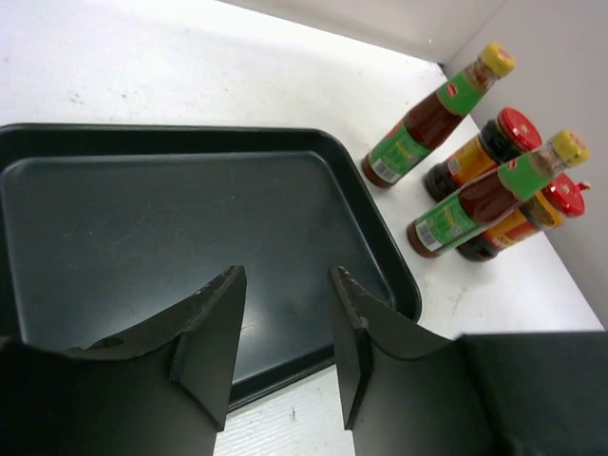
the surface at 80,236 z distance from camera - 27 centimeters.
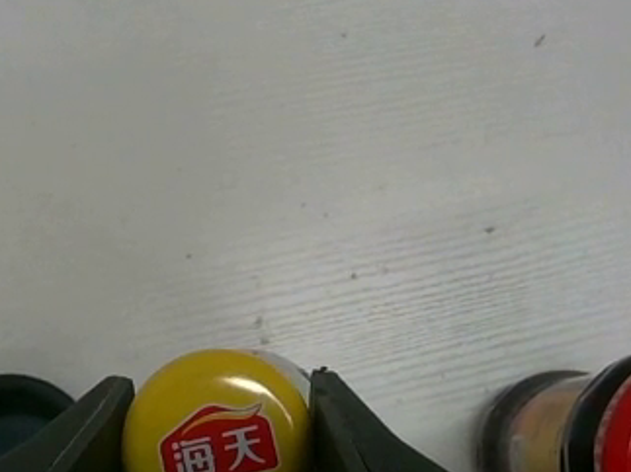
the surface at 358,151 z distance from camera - 34 centimeters.
